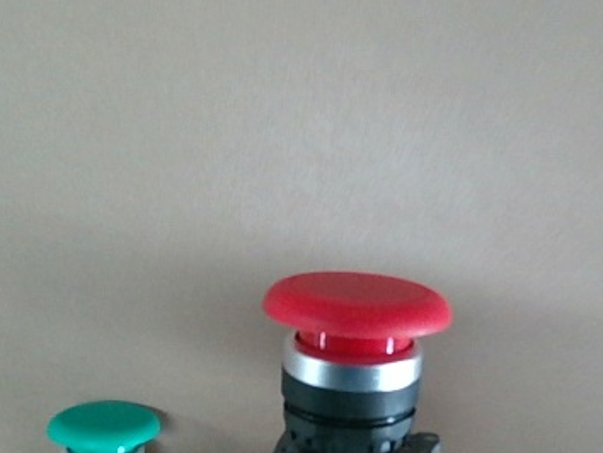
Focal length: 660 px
Camera-to-red button located at 355,307 range? Tell me briefly. Answer: About 5.3 inches from the camera.
How far is it from the red button located at 355,307 over to the green button located at 103,428? Tell me briefly. Answer: Around 5.7 inches.
How far is the green button located at 103,428 from me, looking through this camera? Answer in a sentence. Answer: Its depth is about 9.5 inches.
camera to point 452,353 distance pls
Answer in a sentence. Answer: I'd estimate 9.8 inches.
How much is the distance from point 120,97 to point 249,336? Answer in a sentence. Answer: I get 4.1 inches.
Point 501,418 from point 34,319, distance? Answer in a sentence. Answer: I get 7.4 inches.
How far are point 372,89 and point 452,353 from each other? Answer in a sentence. Answer: It's about 4.2 inches.
How far off is point 460,431 from whoever took this picture? Answer in a sentence. Answer: Its depth is about 9.8 inches.
